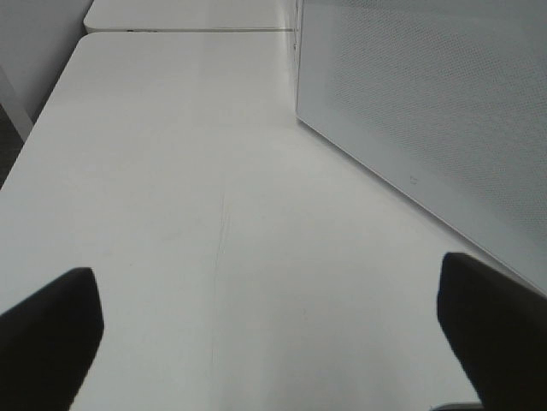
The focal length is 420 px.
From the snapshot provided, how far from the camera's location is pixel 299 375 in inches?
13.62

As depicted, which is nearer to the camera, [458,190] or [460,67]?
[460,67]

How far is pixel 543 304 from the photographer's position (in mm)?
90

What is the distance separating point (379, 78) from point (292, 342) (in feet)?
0.826

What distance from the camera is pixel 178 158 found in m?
0.511

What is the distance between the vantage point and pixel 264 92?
0.595 meters

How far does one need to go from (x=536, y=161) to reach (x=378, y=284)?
0.553ft

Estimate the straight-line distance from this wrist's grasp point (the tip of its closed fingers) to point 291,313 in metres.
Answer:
0.273

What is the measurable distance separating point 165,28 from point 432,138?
51.0 cm

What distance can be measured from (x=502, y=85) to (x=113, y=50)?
57.0cm

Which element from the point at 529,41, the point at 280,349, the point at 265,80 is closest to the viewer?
the point at 529,41

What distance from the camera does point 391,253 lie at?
0.421 metres

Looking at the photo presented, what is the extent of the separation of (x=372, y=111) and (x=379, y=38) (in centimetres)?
7.5

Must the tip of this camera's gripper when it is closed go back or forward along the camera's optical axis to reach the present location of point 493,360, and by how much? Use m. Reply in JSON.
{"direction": "back", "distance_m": 0.024}

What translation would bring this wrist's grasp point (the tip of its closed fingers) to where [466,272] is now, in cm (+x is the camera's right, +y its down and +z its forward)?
(4.9, -1.0, -1.4)

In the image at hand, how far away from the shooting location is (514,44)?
28.8cm

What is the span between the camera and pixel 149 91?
0.599 m

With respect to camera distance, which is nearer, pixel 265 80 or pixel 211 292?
pixel 211 292

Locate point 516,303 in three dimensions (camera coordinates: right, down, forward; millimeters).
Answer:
(51, 24, 90)

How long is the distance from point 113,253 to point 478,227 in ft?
1.157

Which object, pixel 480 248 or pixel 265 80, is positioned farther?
pixel 265 80

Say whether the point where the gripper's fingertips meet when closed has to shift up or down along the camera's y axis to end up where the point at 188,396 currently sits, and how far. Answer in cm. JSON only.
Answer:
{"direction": "down", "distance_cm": 13.4}

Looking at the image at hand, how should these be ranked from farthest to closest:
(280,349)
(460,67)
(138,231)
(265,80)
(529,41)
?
(265,80)
(138,231)
(280,349)
(460,67)
(529,41)

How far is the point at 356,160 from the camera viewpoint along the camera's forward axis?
0.489 m

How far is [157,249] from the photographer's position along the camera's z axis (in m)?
0.426

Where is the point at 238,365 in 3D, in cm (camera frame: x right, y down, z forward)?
(-2.7, 14.7, 35.1)

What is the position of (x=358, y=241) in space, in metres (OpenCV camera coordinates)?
(0.089, 0.055, 0.432)
